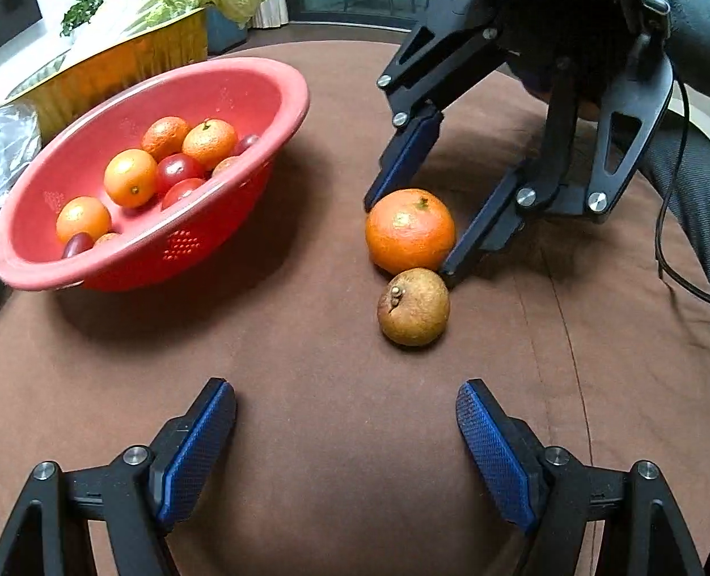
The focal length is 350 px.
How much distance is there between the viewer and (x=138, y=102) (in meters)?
0.194

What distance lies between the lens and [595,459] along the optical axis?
0.102 meters

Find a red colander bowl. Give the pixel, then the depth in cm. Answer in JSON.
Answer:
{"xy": [254, 81], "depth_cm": 18.5}

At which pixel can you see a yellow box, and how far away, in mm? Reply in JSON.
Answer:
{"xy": [128, 64], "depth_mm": 188}

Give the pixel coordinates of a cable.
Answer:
[660, 236]

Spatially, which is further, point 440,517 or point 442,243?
point 442,243

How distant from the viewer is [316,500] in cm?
10.3

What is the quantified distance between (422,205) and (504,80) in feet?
0.890

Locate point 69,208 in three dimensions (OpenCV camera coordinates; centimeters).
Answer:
(-16.4, -4.7, 14.9)

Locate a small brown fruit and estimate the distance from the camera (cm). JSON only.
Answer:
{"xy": [413, 307], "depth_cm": 12.0}

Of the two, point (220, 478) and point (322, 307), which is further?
point (322, 307)

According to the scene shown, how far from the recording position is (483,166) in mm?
201

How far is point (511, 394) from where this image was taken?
0.122 m

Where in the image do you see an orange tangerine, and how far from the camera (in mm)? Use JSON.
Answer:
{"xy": [410, 230], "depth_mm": 133}

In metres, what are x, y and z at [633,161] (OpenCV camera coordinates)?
(0.097, -0.044, 0.087)

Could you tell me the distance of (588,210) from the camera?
0.337 feet

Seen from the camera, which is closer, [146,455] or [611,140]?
[146,455]

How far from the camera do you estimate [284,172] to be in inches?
7.98

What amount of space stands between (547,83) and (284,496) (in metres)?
0.189

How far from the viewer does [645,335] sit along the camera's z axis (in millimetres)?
130

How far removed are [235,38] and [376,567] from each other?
8.131 ft

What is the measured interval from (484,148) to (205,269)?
190 millimetres
